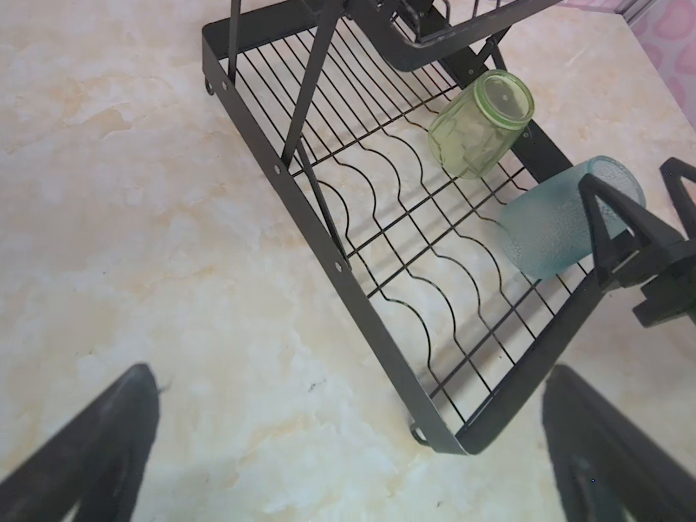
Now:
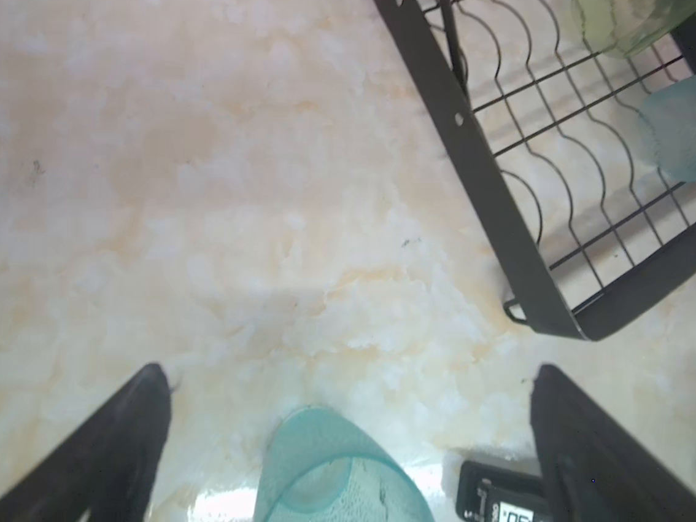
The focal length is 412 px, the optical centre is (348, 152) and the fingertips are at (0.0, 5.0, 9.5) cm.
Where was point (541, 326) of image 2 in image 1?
[439, 447]
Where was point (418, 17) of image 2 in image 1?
[292, 182]
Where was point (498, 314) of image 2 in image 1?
[407, 439]
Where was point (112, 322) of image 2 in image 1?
out of view
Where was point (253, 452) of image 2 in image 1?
out of view
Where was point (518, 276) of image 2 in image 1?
[410, 402]
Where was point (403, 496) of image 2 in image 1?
out of view
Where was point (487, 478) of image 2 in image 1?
out of view
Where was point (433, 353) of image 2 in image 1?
[349, 498]
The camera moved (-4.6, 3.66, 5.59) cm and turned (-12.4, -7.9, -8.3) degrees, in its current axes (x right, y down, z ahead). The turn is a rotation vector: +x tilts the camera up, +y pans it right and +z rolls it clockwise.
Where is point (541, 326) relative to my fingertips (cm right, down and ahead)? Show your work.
Same point in image 1: (439, 447)
Lens distortion: small
Without the rotation = (439, 447) rotated by (12.4, 7.9, 8.3) degrees = (451, 348)
Disparity in x = 451 - 541 = -90 px
Pixels from centre = 451 - 348 = 103 px
Depth = (focal length * move right - pixels from centre * move ahead) / disparity = (412 * (-4.6) - 103 * 5.59) / (-90) = (-1895.2 - 575.77) / (-90) = -2470.97 / (-90) = 27.5 cm
Right of the camera: about 13.0 cm
Down from the camera: about 10.9 cm
Offset = (right, down, depth) - fingertips = (13.0, 10.9, 27.5) - (0.0, 5.0, 9.5) = (13.0, 5.9, 18.0) cm
Would the fingertips close on that exact spot? no
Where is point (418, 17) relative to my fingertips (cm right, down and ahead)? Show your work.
Same point in image 1: (292, 182)
Lens distortion: small, but non-square pixels can throw off triangulation
Estimated depth: about 29.8 cm
Right of the camera: about 5.1 cm
Down from the camera: about -9.2 cm
Offset = (right, down, depth) - fingertips = (5.1, -9.2, 29.8) - (0.0, 5.0, 9.5) = (5.1, -14.2, 20.3) cm
Would the fingertips close on that exact spot? no
